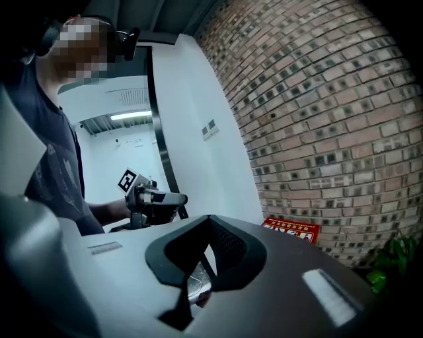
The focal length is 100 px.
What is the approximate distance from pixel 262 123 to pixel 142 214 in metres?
0.72

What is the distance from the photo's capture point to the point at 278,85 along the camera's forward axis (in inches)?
16.01

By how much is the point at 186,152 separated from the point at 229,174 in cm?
32.0

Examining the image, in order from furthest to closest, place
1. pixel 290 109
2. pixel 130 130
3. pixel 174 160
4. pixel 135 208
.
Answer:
pixel 130 130, pixel 174 160, pixel 290 109, pixel 135 208

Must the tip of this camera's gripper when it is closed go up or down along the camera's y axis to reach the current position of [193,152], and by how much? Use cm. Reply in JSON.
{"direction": "up", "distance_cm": 14.0}

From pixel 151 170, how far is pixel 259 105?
342.7cm

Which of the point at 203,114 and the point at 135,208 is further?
the point at 203,114

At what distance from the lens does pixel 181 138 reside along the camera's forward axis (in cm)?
64.8

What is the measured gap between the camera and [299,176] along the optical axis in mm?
452

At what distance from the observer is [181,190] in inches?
23.60

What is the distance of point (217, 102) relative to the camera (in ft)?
2.30

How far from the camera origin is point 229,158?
0.68m

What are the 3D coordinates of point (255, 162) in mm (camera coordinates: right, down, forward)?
(313, -25, 668)

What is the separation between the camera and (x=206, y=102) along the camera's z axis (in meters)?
0.69

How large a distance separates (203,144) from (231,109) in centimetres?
36.3

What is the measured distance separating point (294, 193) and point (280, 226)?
8.78 inches

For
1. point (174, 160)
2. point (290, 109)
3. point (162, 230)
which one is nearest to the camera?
point (162, 230)

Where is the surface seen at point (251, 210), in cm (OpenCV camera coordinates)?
(30.1, 33.8, 68.9)

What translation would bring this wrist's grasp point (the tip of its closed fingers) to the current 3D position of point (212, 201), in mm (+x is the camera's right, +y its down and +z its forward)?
(13, 202, 575)

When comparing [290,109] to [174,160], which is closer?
[290,109]

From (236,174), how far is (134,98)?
7.478 ft

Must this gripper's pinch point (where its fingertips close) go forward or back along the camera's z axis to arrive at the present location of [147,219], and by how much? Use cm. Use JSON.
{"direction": "forward", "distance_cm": 10.0}

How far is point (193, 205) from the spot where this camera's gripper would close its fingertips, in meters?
0.56

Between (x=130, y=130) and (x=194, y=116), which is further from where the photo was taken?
(x=130, y=130)

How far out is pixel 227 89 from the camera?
67.7 cm

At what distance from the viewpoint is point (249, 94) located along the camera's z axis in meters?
0.56

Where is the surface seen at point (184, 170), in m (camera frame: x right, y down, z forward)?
(-0.173, 0.028, 0.631)
